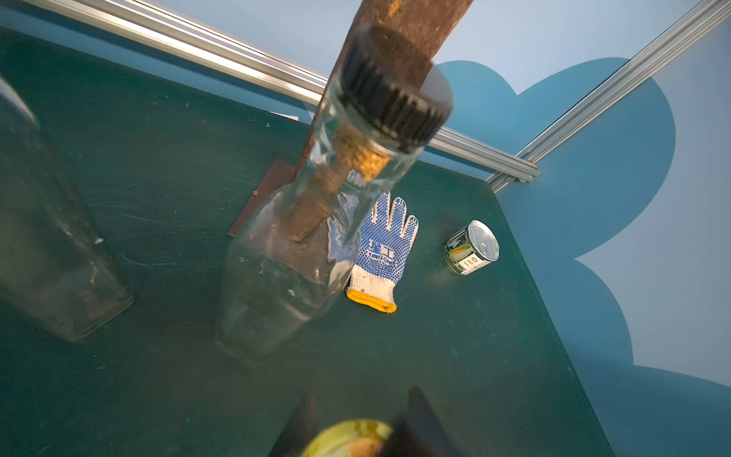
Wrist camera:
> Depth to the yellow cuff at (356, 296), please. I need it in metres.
The camera is 0.328 metres from the yellow cuff at (356, 296).
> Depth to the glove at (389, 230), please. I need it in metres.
The camera is 0.403 metres from the glove at (389, 230).
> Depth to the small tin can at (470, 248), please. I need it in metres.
The camera is 0.417 metres from the small tin can at (470, 248).
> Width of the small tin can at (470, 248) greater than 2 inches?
yes
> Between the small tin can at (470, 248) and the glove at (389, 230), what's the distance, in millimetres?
roughly 137 millimetres
